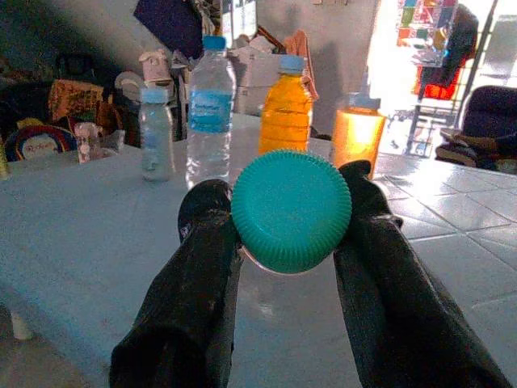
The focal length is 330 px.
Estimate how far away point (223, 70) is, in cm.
41.7
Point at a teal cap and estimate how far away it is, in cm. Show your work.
Position in the image: (292, 204)
Endpoints: (254, 161), (327, 256)
Apparent span = √((327 - 254)² + (256 - 161)²) = 120 px
Physical span ≈ 3.2 cm
Distance = focal length · physical span / apparent span = 330 · 3.2 / 120 = 8.8 cm
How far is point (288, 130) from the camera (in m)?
0.377
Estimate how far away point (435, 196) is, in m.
0.553
